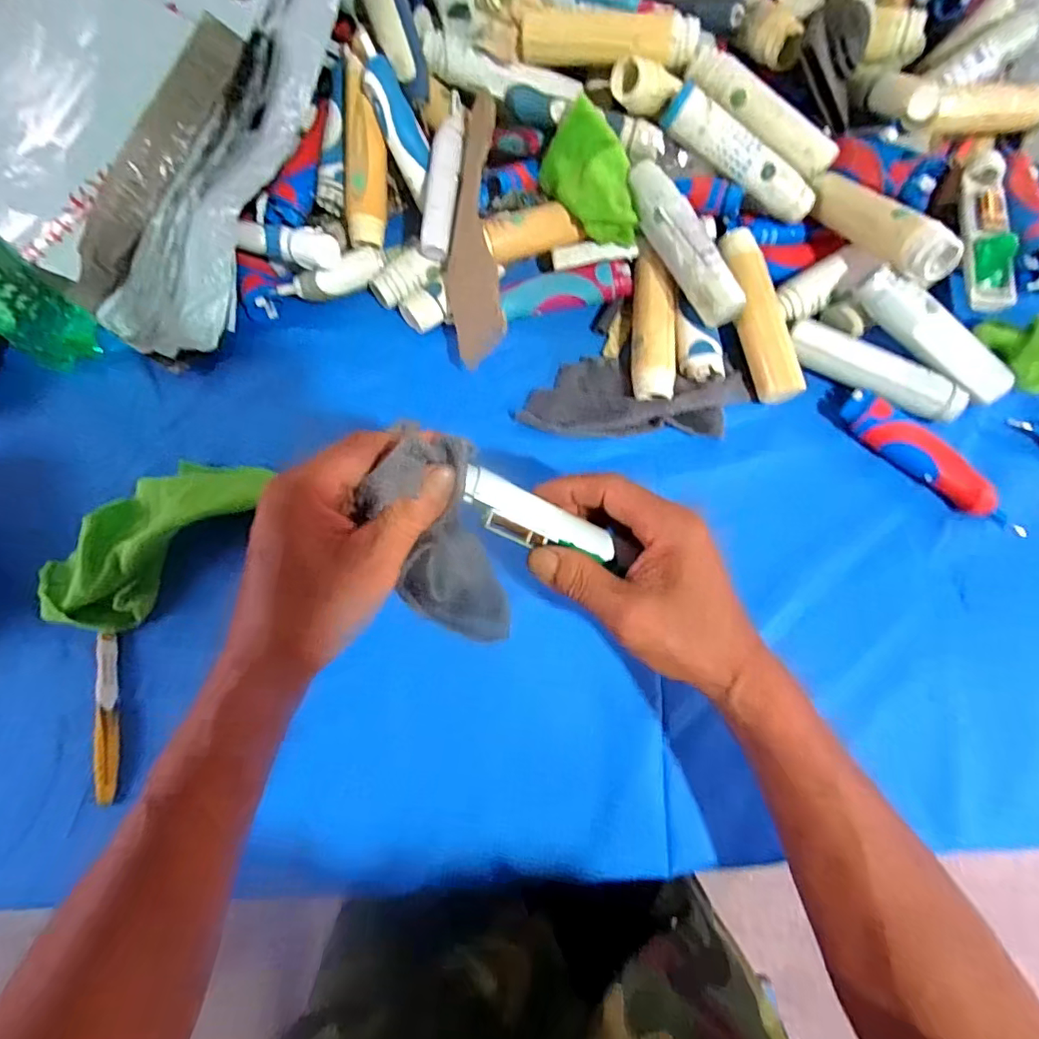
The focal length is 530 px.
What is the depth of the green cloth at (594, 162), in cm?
43.8
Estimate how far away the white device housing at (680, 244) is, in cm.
43.2
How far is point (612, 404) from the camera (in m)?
0.425
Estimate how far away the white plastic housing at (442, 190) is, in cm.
46.0
